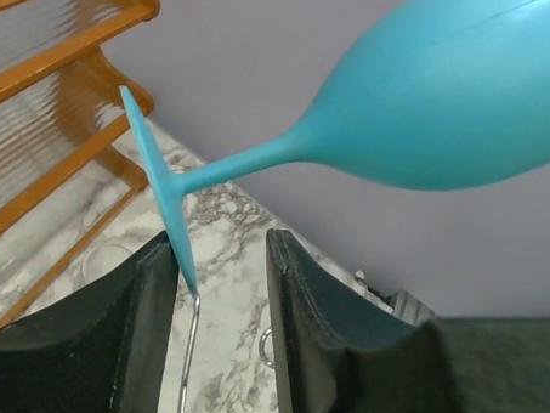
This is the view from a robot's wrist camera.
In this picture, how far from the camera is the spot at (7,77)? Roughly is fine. ~0.39 meters
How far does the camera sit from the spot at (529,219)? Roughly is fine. ~0.72 meters
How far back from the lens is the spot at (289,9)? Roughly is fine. ~0.67 meters
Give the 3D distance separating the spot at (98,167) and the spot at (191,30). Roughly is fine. ~0.27 meters
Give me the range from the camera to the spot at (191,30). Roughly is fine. ~0.75 meters
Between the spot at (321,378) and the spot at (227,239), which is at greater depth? The spot at (227,239)
